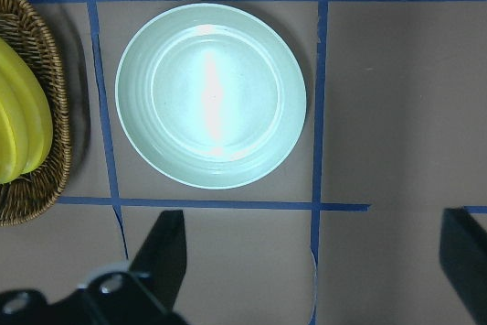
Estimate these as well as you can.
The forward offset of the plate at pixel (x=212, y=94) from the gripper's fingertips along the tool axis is 12 inches.
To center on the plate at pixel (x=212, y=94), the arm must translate left.
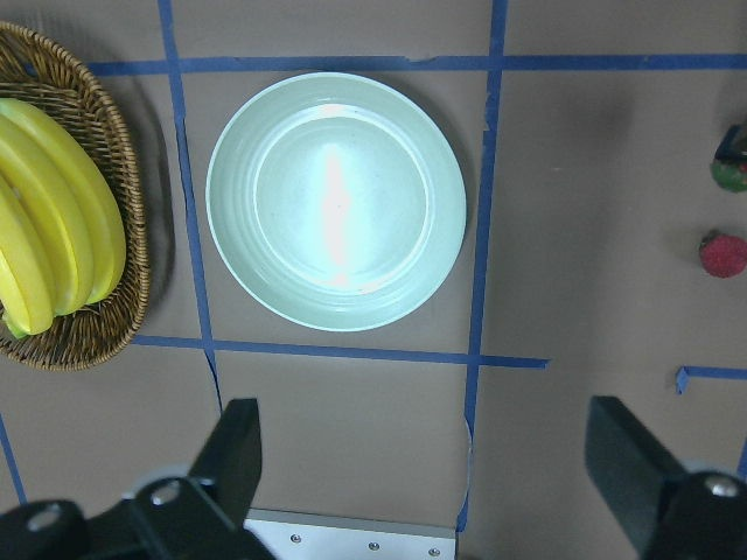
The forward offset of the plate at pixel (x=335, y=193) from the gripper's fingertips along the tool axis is 11 inches.
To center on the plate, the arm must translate left.
